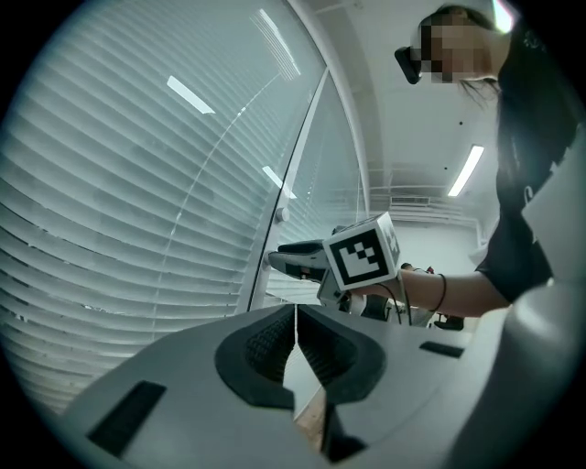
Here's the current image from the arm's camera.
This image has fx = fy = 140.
Which is farther away in this picture, the point at [385, 222] or the point at [371, 176]?
=> point at [371, 176]
depth check: the point at [255, 307] vs the point at [330, 238], which is farther
=> point at [255, 307]
From the camera's point of view, is the point at [225, 209] more than 300 millimeters away? (yes/no)
=> no
What's the range from the camera to the point at [381, 227] (millimetres)?
=> 126
